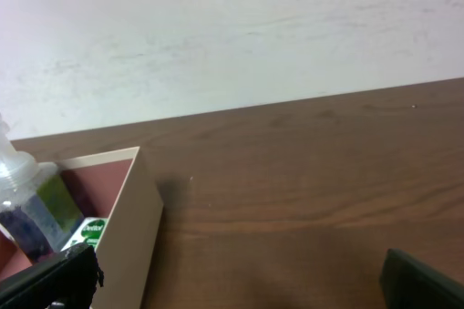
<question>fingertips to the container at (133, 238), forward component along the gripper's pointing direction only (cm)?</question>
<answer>16</answer>
